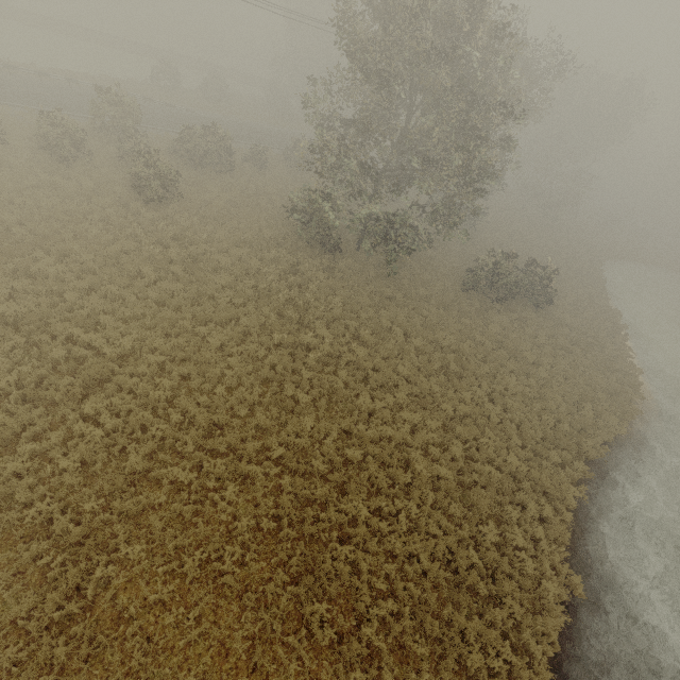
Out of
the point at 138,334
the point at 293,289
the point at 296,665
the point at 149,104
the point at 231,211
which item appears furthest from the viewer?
the point at 149,104

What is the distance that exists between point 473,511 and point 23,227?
2265 centimetres

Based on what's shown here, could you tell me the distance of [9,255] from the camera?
13945mm

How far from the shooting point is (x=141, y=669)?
715 centimetres

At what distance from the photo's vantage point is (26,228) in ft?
51.8

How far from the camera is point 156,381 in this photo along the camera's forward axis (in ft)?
39.0

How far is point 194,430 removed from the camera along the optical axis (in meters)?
11.0

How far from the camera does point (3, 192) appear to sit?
1636 centimetres

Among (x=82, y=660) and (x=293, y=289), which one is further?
(x=293, y=289)

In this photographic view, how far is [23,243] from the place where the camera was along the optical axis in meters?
14.5

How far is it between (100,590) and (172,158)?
28302 millimetres

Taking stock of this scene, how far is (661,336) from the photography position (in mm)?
31344

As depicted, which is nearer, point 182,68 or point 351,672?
point 351,672

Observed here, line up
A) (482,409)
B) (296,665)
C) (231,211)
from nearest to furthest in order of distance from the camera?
(296,665) → (482,409) → (231,211)

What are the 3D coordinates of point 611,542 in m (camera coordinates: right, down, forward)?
(10.42, 7.77, 13.05)

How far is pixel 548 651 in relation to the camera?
30.8 ft

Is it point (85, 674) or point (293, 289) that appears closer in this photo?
point (85, 674)

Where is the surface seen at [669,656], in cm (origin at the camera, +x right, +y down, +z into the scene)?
(1037, 994, 1069)

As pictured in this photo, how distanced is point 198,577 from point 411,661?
5.66m
